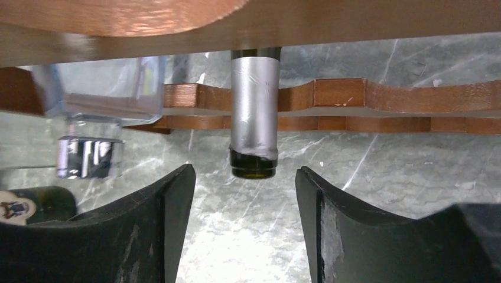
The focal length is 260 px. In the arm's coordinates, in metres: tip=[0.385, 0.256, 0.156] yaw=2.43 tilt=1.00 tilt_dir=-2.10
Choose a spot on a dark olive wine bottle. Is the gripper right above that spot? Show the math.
Dark olive wine bottle: at (39, 204)
Spot straight below the gripper: (245, 172)
Gap right in the image ≈ -0.302 m
Gap up in the image ≈ -0.046 m
Image right, in the arm's axes = (cos(yaw), sin(yaw)) = (cos(2.43), sin(2.43)) = (-0.757, 0.653)
Image up, in the arm's axes = (-sin(yaw), cos(yaw)) = (-0.653, -0.757)
Move = gap right × image right + gap up × image up = -0.302 × (-0.757, 0.653) + (-0.046) × (-0.653, -0.757) = (0.259, -0.162) m
New position = tip + move = (0.385, 0.256) + (0.259, -0.162) = (0.644, 0.094) m
Distance to move = √(0.259² + (-0.162)²) = 0.305 m
Lined up (within 0.02 m)? 0.305 ≥ 0.02, so no
